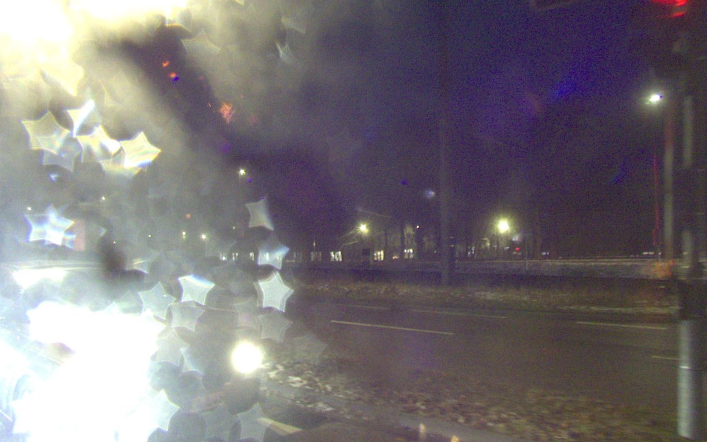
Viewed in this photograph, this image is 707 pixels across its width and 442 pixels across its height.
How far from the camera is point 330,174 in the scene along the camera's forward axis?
69952 mm

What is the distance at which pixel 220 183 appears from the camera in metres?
76.4

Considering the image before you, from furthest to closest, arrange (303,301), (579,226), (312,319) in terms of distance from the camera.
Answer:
(579,226) > (303,301) > (312,319)

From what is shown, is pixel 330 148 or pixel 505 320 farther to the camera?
pixel 330 148

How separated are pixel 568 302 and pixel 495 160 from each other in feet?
134

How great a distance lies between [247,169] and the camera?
67.0m

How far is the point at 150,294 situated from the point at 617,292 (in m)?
12.4

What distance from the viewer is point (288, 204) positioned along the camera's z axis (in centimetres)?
6235

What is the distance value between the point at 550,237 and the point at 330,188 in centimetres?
2911

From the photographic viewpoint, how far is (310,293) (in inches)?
665

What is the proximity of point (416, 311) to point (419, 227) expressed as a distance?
43347 mm

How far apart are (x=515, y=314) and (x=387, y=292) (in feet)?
14.5

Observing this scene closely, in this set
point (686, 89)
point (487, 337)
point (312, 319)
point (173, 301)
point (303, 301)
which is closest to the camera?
point (686, 89)

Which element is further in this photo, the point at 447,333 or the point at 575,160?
the point at 575,160

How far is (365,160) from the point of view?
64.0m

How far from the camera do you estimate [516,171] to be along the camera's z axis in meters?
52.3

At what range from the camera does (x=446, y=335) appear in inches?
371

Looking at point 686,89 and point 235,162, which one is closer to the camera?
point 686,89

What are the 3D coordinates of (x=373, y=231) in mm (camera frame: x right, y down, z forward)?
(2130, 1104, 56310)

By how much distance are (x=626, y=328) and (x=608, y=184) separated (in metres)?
41.3

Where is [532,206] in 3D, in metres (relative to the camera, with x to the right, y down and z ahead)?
(17.42, -1.35, 52.95)

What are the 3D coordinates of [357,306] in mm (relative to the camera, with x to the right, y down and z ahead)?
(93, 2398, 14733)

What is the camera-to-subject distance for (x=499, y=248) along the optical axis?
171ft
